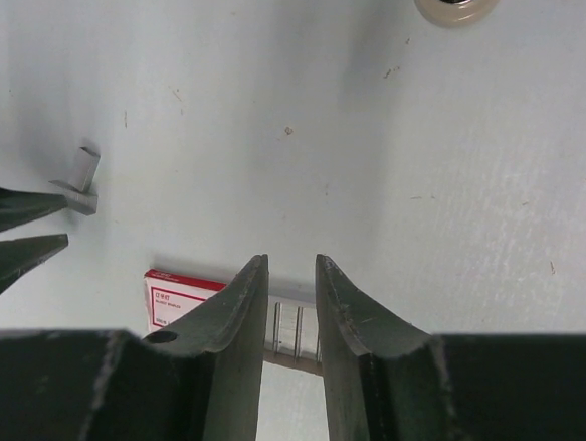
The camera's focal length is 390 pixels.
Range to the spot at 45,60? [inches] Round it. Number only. 10
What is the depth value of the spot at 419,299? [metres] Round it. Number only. 0.20
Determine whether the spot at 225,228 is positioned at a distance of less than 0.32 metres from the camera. yep
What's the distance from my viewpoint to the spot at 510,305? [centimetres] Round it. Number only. 19
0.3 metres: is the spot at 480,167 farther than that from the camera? nope
